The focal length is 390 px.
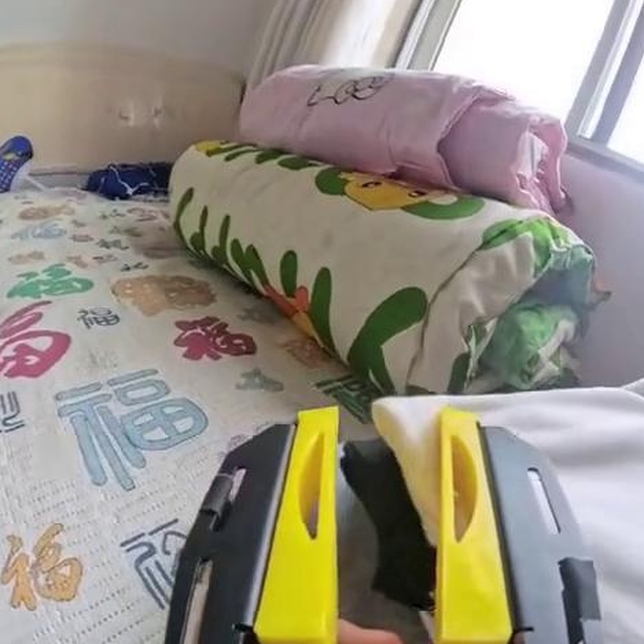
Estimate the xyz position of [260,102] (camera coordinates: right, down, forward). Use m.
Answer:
(-0.249, -0.816, 1.343)

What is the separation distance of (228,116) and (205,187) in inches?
73.52

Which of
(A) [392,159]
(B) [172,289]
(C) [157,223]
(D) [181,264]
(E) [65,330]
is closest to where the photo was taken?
(E) [65,330]

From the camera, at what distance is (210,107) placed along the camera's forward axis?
2.563m

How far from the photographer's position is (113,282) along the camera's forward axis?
0.970 m

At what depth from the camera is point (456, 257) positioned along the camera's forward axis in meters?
0.612

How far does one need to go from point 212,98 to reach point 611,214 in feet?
8.529

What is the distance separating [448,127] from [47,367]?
2.893ft

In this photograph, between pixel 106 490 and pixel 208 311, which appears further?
pixel 208 311

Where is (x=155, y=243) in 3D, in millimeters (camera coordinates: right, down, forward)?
(-595, -294, 1342)

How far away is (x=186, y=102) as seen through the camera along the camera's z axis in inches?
96.12

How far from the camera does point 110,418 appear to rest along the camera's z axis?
20.66 inches

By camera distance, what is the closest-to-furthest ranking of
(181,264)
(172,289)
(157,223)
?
1. (172,289)
2. (181,264)
3. (157,223)

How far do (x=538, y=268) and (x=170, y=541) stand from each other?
67.0cm

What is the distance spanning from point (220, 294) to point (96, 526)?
0.748 metres

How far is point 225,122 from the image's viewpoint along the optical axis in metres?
2.670

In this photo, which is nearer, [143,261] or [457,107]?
[457,107]

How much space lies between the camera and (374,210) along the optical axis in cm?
74.7

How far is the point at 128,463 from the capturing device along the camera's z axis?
45.8cm

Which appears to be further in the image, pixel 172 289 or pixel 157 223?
pixel 157 223

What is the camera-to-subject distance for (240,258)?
38.49 inches

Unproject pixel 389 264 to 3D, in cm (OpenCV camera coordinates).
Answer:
(11.4, -10.2, 66.9)

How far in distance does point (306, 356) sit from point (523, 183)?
0.603 m
